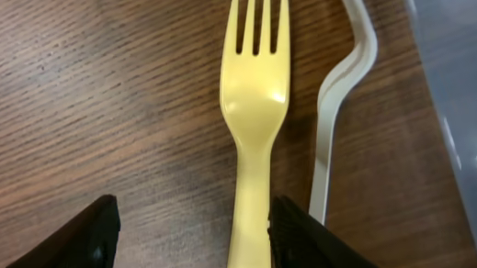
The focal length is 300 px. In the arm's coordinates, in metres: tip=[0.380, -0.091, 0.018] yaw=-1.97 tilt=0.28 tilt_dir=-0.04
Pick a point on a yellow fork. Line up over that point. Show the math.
Yellow fork: at (253, 103)
Spot straight below the gripper: (201, 170)
Offset right in the picture ≈ 0.019 m
Offset up in the picture ≈ 0.030 m
Picture right, in the arm's axes = (cos(yaw), sin(yaw)) = (cos(-1.97), sin(-1.97)) = (-0.389, -0.921)
Picture up, in the arm's axes = (-sin(yaw), cos(yaw)) = (0.921, -0.389)
Move = offset right × picture right + offset up × picture up = 0.019 × (-0.389, -0.921) + 0.030 × (0.921, -0.389) = (0.020, -0.029) m
New position = tip + move = (0.380, -0.091) + (0.020, -0.029) = (0.400, -0.120) m
Length of the move = √(0.020² + (-0.029)²) = 0.035 m
Lined up to begin with (within 0.02 m)? 0.035 ≥ 0.02, so no
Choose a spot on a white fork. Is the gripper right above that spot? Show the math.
White fork: at (335, 94)
Spot straight below the gripper: (201, 170)
Offset right in the picture ≈ 0.050 m
Offset up in the picture ≈ 0.033 m
Picture right, in the arm's axes = (cos(yaw), sin(yaw)) = (cos(-1.97), sin(-1.97)) = (-0.389, -0.921)
Picture up, in the arm's axes = (-sin(yaw), cos(yaw)) = (0.921, -0.389)
Move = offset right × picture right + offset up × picture up = 0.050 × (-0.389, -0.921) + 0.033 × (0.921, -0.389) = (0.011, -0.059) m
New position = tip + move = (0.380, -0.091) + (0.011, -0.059) = (0.391, -0.150) m
Length of the move = √(0.011² + (-0.059)²) = 0.060 m
Lined up (within 0.02 m)? 0.060 ≥ 0.02, so no
